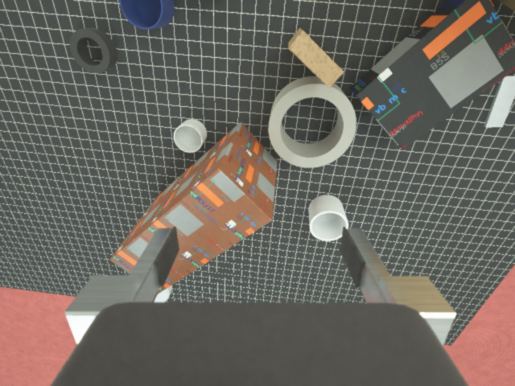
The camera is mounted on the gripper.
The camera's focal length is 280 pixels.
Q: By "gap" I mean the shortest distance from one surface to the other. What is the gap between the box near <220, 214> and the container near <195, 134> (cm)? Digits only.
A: 1.4
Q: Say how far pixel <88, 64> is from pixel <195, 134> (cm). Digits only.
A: 15.6
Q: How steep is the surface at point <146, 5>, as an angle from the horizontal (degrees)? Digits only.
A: 0
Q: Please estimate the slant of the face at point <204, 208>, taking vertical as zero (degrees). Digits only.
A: 90
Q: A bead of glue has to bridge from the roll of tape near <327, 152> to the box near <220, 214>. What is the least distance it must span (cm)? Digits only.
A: 2.3
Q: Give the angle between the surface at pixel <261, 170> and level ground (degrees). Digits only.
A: 90
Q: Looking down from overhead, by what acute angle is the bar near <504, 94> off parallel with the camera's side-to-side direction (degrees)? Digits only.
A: 86
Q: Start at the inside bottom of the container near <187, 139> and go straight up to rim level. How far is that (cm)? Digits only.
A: 2.2
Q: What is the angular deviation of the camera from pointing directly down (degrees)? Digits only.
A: 32
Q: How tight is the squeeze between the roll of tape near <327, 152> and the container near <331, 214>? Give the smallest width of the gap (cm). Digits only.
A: 7.4
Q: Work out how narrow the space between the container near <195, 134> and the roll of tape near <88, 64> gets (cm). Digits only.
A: 11.0
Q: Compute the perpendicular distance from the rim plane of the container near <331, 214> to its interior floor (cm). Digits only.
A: 4.3
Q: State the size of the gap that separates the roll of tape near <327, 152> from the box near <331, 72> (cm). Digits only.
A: 0.4
